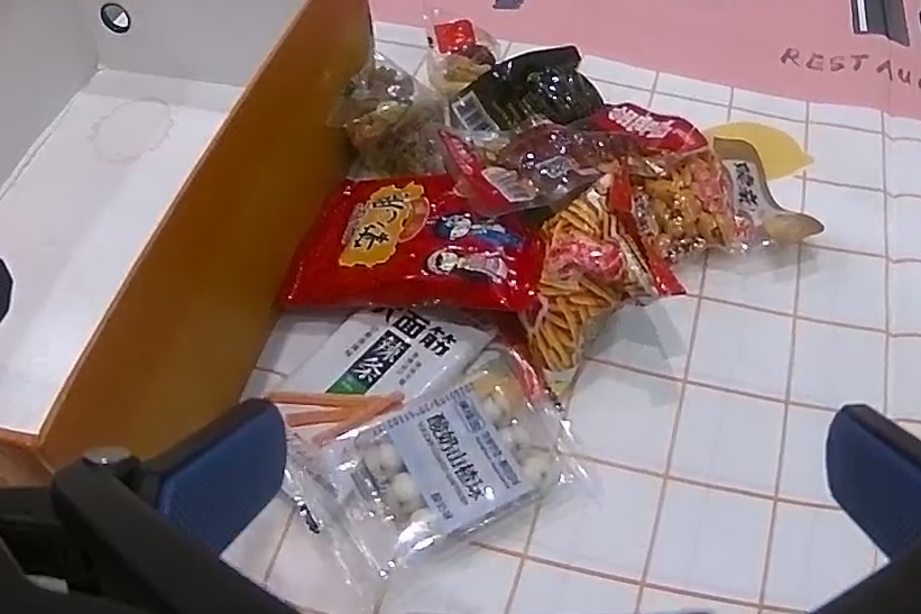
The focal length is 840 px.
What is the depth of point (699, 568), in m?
0.310
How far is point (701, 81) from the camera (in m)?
0.514
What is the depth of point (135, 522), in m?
0.072
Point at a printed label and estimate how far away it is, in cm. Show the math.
Location: (448, 463)
Edges: (429, 399), (490, 520)
Apparent span = √((490 - 429)² + (520 - 399)²) = 136 px
Physical span ≈ 5.4 cm
Distance from the camera = focal length × physical span / apparent span = 840 × 5.4 / 136 = 33.4 cm
